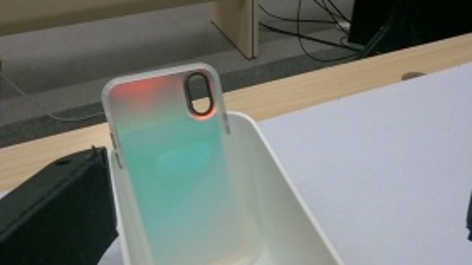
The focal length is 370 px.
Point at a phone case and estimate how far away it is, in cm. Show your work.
Pixel: (168, 133)
Edges: (129, 193), (229, 171)
Size in the image = √((229 - 129)² + (193 - 171)²) = 102 px
True size ≈ 7.0 cm
Distance from the camera = focal length · true size / size in the image = 370 · 7.0 / 102 = 25.4 cm
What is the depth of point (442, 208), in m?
0.317
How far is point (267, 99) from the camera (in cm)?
48.1
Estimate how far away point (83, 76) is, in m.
1.755
